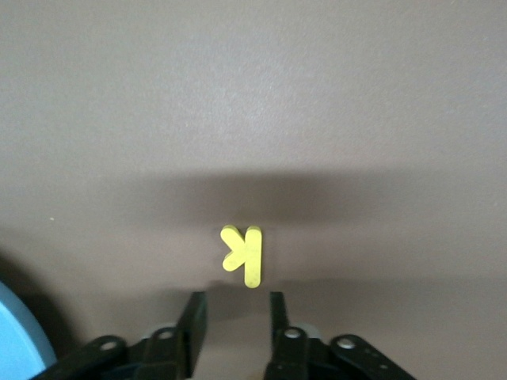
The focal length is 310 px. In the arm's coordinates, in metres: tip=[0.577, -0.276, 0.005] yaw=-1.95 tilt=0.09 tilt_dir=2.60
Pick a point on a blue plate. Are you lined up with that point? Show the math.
Blue plate: at (17, 364)
Where the gripper would land: (238, 297)
Gap right in the image ≈ -0.127 m
Gap up in the image ≈ -0.035 m
Image right, in the arm's axes = (cos(yaw), sin(yaw)) = (cos(-1.95), sin(-1.95)) = (-0.370, -0.929)
Image up, in the arm's axes = (-sin(yaw), cos(yaw)) = (0.929, -0.370)
Move = gap right * image right + gap up * image up = -0.127 * (-0.370, -0.929) + (-0.035) * (0.929, -0.370) = (0.014, 0.131) m
Goal = tip + move = (0.577, -0.276) + (0.014, 0.131) = (0.591, -0.145) m
Length of the move = sqrt(0.014^2 + 0.131^2) = 0.132 m
Lined up (within 0.02 m)? 0.132 >= 0.02, so no
